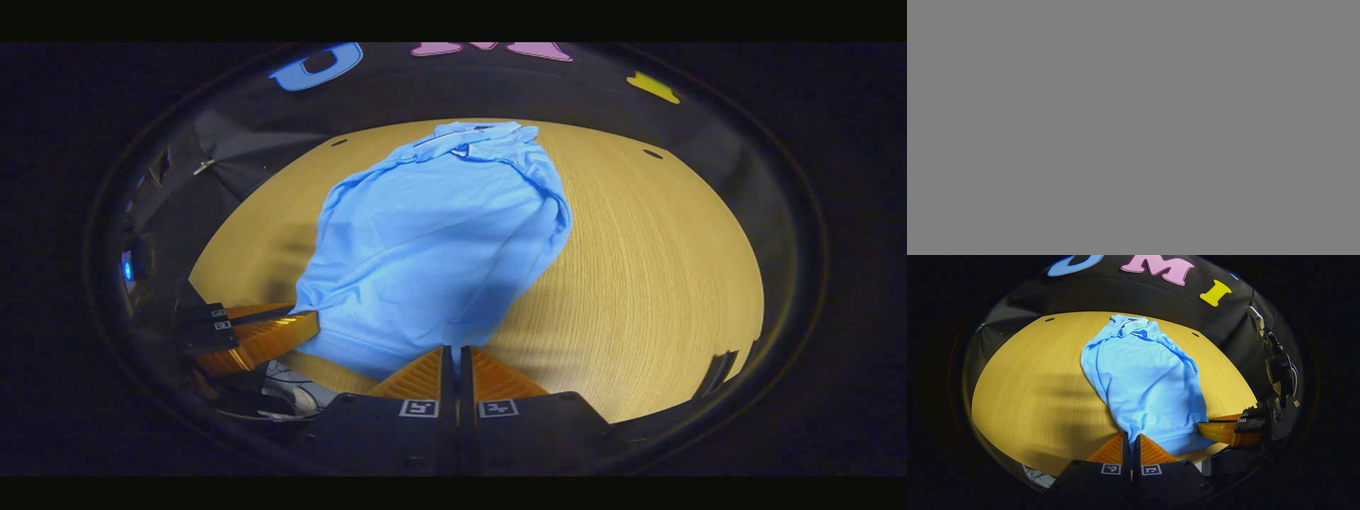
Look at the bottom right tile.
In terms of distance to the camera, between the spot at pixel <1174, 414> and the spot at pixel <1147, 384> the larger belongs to the spot at pixel <1147, 384>.
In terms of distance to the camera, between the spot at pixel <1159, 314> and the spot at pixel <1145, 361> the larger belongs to the spot at pixel <1159, 314>.
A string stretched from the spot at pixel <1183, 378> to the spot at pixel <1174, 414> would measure 4.0 inches.
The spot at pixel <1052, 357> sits 8.2 inches from the camera.
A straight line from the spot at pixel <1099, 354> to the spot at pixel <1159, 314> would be 21.8 inches long.
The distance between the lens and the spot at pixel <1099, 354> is 9.0 inches.
